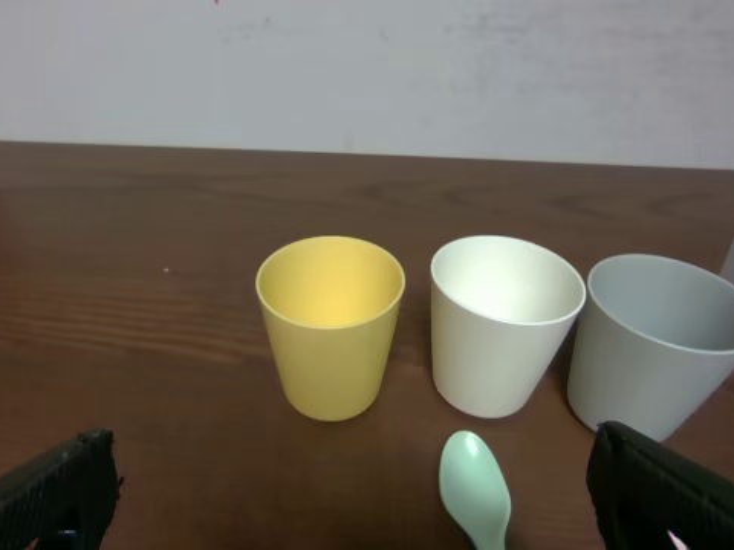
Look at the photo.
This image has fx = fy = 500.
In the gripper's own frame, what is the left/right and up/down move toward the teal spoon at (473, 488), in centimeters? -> 6.4 right; 12.5 down
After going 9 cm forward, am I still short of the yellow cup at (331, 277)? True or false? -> True
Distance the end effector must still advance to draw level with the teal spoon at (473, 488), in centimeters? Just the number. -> 9.9
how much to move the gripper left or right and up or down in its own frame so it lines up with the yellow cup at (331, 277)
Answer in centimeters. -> 0.7 left; 5.7 down
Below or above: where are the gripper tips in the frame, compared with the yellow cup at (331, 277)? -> Below
